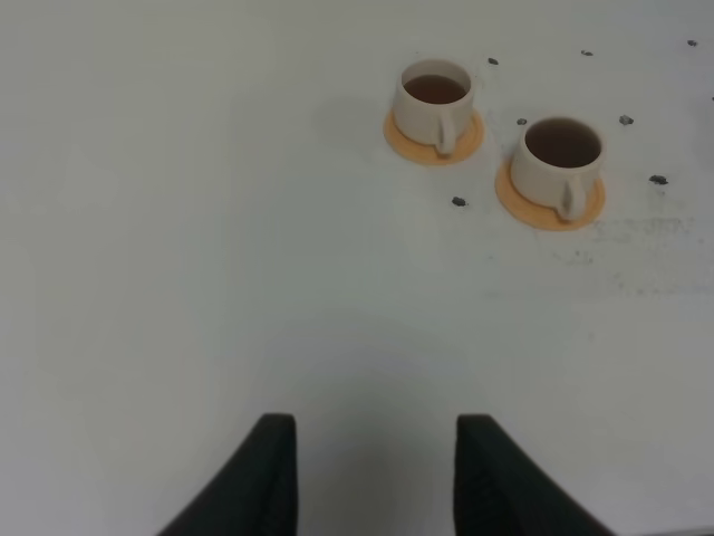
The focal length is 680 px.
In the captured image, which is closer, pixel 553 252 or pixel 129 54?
pixel 553 252

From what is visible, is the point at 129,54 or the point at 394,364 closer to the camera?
the point at 394,364

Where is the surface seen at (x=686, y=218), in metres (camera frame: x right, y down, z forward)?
(0.233, -0.032, 0.481)

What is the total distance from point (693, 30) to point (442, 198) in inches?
12.31

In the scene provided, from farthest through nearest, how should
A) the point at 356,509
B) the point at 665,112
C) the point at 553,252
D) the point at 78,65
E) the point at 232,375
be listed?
the point at 78,65 > the point at 665,112 > the point at 553,252 > the point at 232,375 > the point at 356,509

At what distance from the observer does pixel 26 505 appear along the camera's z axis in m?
0.361

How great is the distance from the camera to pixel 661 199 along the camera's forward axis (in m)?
0.493

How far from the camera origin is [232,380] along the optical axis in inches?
16.00

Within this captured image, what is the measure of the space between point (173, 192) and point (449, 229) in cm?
20.5

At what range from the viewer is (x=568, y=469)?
36.8 cm

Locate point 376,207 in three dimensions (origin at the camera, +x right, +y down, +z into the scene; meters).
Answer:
(0.015, -0.041, 0.493)

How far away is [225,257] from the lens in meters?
0.466

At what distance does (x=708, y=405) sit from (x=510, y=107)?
27.8cm

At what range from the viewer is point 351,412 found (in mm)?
392

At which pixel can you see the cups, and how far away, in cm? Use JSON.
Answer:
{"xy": [435, 99], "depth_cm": 52.1}

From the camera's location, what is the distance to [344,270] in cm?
45.7

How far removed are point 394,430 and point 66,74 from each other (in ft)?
1.399

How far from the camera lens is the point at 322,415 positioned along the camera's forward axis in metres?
0.390
